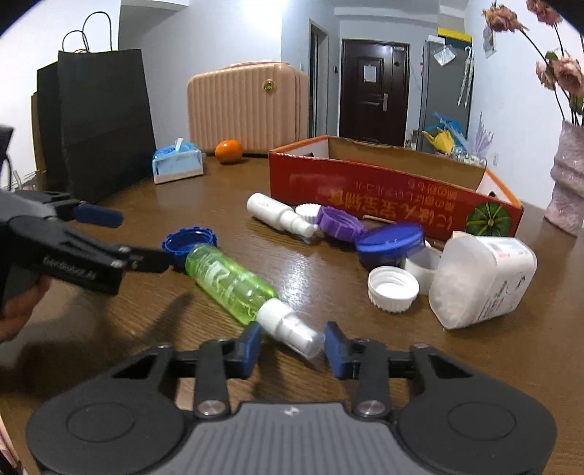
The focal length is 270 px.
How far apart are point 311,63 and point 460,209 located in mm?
3868

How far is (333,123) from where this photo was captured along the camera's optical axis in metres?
4.218

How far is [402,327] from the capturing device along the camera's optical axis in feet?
0.603

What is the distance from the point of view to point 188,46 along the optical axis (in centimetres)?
242.9

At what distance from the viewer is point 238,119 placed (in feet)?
1.927

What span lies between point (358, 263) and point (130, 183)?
519mm

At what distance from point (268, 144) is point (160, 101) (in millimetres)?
3605

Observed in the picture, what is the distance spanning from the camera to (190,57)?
8.229 feet

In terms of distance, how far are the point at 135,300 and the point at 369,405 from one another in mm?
210

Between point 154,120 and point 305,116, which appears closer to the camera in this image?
point 305,116

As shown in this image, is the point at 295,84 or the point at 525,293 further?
the point at 295,84

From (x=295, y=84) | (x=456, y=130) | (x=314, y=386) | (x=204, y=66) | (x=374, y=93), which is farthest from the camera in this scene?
(x=374, y=93)

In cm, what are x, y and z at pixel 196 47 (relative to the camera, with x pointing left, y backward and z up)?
(118.3, -241.3, 265.0)

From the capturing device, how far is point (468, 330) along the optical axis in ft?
0.579

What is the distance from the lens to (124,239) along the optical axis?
29.4 centimetres

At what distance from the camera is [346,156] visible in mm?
506

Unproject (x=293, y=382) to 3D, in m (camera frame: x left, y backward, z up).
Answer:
(-0.001, -0.149, -0.070)

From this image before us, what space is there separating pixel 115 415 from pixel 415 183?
12.31 inches

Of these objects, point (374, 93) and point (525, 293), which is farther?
point (374, 93)

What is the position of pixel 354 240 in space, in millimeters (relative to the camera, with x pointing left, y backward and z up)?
(-61, -261, 21)

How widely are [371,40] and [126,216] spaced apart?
499.5 centimetres

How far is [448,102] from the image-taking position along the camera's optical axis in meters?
2.181

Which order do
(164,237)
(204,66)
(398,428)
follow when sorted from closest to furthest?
(398,428), (164,237), (204,66)
